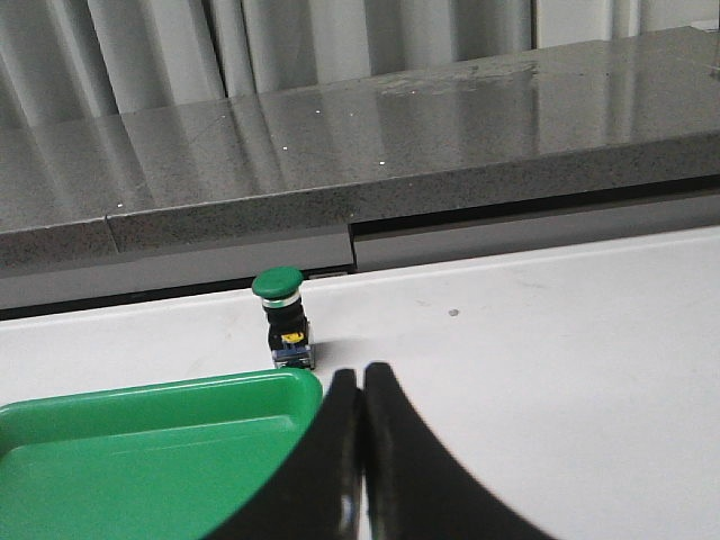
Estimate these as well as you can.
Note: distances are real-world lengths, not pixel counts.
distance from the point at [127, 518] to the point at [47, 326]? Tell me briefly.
Close to 30.1 centimeters.
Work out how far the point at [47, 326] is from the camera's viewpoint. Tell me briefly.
56.4 centimeters from the camera.
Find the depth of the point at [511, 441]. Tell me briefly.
Depth: 34.3 centimeters.
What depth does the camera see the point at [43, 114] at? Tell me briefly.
It's about 114.3 centimeters away.
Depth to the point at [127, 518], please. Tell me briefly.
The camera is 33.4 centimeters from the point at [127, 518].
